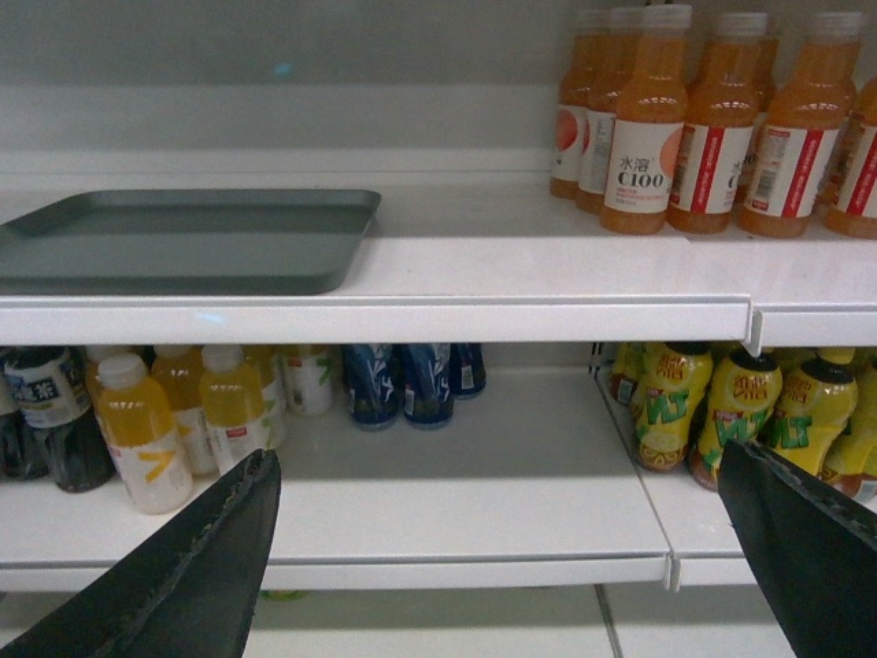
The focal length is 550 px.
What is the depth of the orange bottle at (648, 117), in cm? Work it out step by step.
True size ≈ 5.9 cm
Edges: (616, 113), (681, 123)
Apparent size = √((681 − 616)² + (123 − 113)²) = 66 px
Distance = focal length × true size / apparent size = 550 × 5.9 / 66 = 49.2 cm
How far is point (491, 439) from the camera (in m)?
0.727
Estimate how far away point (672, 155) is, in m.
0.510
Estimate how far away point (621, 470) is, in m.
0.673
